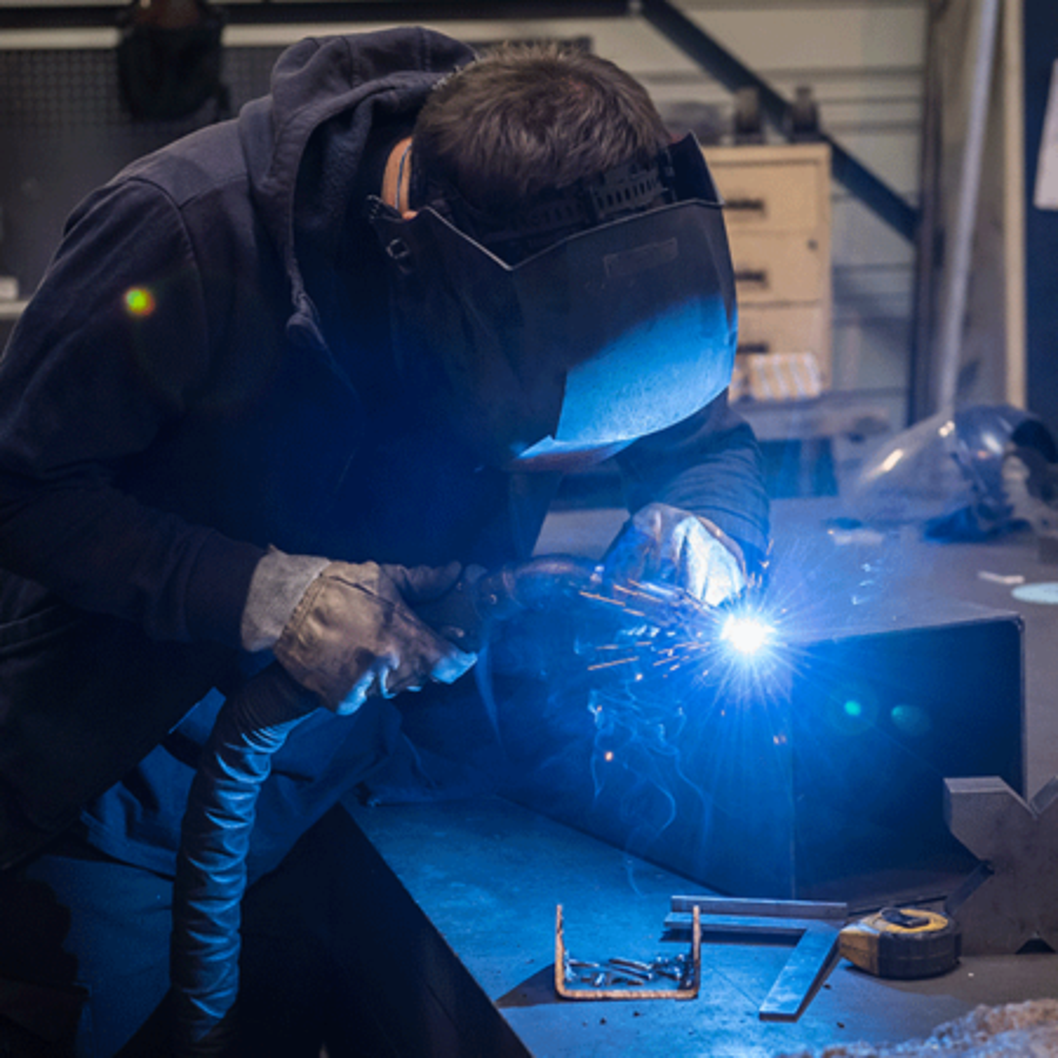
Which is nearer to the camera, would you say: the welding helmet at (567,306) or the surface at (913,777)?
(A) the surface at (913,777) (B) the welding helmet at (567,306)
B
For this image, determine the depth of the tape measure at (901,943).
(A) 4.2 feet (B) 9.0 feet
A
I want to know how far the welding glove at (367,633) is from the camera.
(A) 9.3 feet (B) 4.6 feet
B
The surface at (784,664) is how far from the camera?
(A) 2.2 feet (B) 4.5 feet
B
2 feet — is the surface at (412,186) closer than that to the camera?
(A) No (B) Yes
A
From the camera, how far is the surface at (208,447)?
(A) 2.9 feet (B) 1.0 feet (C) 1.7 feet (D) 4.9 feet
D
